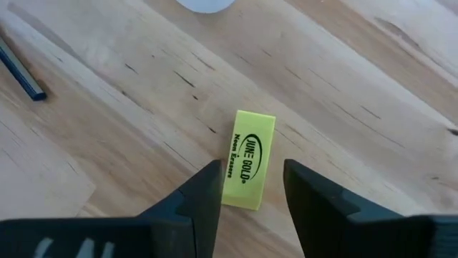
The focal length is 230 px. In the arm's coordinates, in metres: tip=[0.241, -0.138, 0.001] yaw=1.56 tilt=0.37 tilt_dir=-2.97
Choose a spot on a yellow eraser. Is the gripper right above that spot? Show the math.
Yellow eraser: at (250, 152)
Where the gripper would land: (255, 166)
Offset right in the picture ≈ -0.002 m
Offset up in the picture ≈ 0.007 m
Picture right, in the arm's axes = (cos(yaw), sin(yaw)) = (cos(1.56), sin(1.56)) = (0.011, 1.000)
Picture up, in the arm's axes = (-sin(yaw), cos(yaw)) = (-1.000, 0.011)
Move = offset right * picture right + offset up * picture up = -0.002 * (0.011, 1.000) + 0.007 * (-1.000, 0.011) = (-0.007, -0.002) m
New position = tip + move = (0.241, -0.138) + (-0.007, -0.002) = (0.234, -0.140) m
Distance to move = sqrt((-0.007)^2 + (-0.002)^2) = 0.007 m
Lined up (within 0.02 m)? 0.007 < 0.02, so yes
